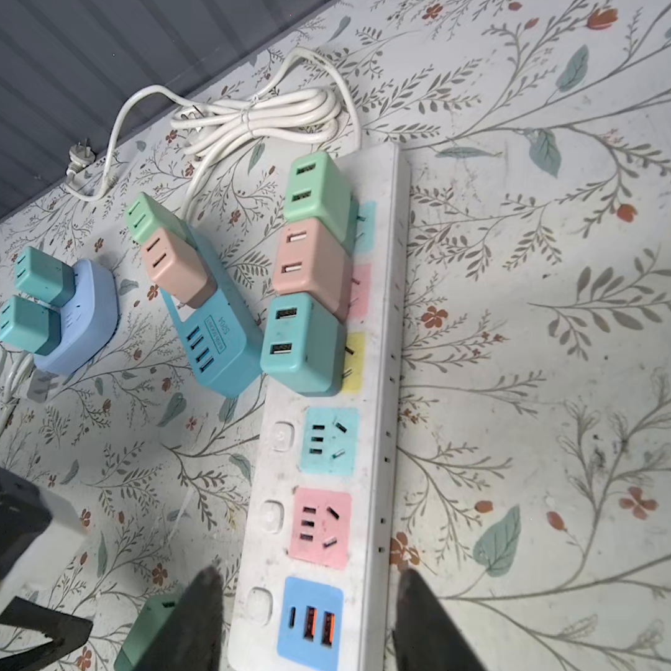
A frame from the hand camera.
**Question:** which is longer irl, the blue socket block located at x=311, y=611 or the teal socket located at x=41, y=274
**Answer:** teal socket

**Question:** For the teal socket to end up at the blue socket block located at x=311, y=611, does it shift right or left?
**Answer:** right

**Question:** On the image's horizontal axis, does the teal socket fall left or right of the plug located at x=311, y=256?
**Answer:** left

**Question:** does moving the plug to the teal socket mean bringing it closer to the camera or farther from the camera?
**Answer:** farther

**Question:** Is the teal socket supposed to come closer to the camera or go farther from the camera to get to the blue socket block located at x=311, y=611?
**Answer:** closer

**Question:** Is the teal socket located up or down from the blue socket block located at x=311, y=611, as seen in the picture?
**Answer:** up

